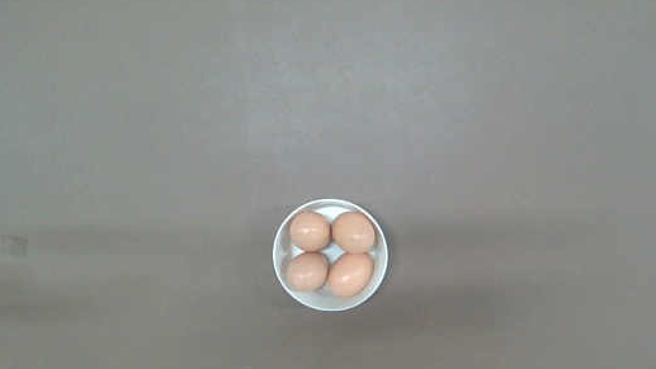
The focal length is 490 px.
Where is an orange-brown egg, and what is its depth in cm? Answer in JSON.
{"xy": [307, 269], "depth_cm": 50.6}
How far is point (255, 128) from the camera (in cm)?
53.4
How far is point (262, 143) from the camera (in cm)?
53.6
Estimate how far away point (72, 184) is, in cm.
54.6
